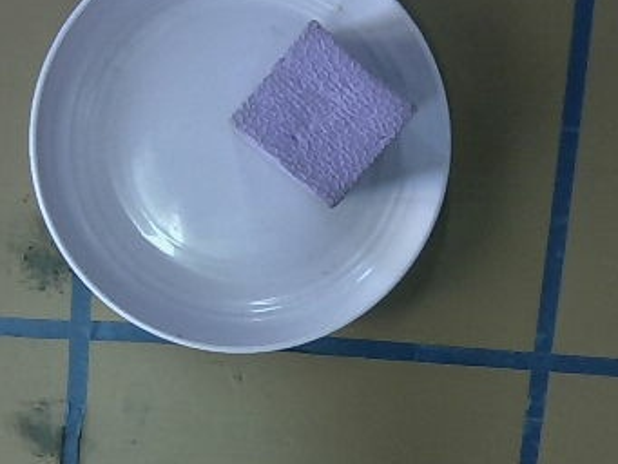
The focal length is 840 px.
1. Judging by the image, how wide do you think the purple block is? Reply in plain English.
It measures about 2.3 in.
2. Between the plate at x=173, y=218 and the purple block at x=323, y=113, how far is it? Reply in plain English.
approx 4.2 in
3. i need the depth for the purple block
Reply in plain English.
It's about 14.2 in away.
